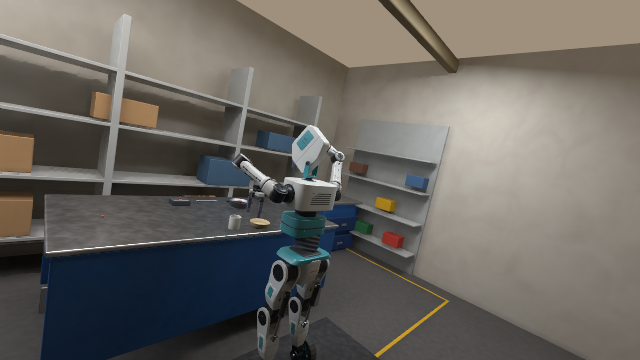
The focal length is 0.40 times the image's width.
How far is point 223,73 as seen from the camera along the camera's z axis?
3483 mm

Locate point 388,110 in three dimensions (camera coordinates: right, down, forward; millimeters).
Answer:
(1131, -1148, 4445)

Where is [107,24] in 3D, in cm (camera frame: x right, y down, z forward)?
(-206.0, -150.8, 260.9)

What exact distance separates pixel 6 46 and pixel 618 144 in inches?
220.11

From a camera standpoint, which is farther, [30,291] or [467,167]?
[467,167]

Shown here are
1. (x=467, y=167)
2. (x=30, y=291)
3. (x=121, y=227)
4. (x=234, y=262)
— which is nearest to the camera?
(x=121, y=227)

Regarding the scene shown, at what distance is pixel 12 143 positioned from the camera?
202.6 centimetres

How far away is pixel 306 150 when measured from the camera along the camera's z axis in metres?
1.69

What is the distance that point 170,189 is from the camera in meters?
3.34

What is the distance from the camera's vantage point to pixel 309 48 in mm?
4350

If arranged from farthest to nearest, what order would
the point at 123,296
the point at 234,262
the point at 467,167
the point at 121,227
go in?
the point at 467,167, the point at 234,262, the point at 121,227, the point at 123,296

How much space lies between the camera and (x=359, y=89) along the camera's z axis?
4880 mm

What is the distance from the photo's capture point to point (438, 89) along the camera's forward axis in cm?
390.3

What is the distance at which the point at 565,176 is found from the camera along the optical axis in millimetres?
2908

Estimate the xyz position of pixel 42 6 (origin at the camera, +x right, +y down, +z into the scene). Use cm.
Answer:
(-237.0, -148.2, 229.9)

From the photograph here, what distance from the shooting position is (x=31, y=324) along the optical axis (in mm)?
1794

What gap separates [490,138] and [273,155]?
10.003 feet

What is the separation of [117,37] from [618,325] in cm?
535.7

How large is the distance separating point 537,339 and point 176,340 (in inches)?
140.32

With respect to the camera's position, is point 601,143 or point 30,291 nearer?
point 30,291

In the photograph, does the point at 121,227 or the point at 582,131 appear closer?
the point at 121,227

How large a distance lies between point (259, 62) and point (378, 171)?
2452 millimetres

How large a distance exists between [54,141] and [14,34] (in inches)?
35.26
